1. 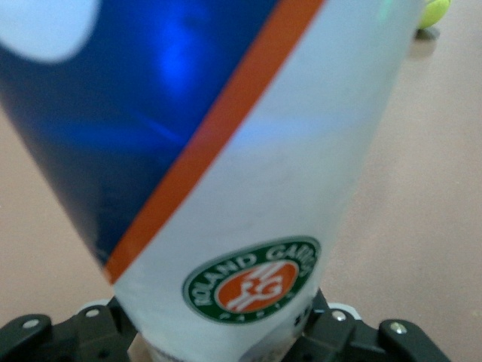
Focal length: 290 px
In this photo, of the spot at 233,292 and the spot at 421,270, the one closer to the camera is the spot at 233,292.
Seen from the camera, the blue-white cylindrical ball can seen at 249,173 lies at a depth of 5.2 cm.
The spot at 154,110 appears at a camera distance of 4.9 cm.
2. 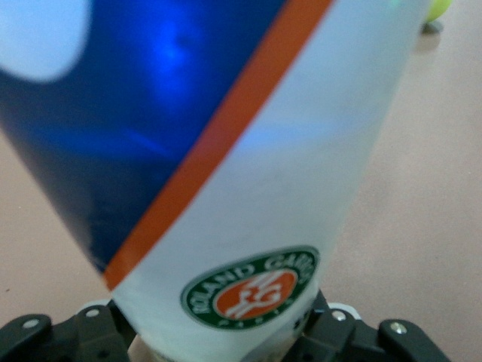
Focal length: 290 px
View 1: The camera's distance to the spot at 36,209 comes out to 21.4 cm.
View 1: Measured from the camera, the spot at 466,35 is 40.1 cm away.
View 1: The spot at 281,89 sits 4.9 cm from the camera.
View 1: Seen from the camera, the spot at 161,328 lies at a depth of 7.0 cm.
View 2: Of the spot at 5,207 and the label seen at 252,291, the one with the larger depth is the spot at 5,207.
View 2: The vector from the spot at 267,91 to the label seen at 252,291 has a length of 4.0 cm.
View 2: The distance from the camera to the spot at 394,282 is 17.8 cm.
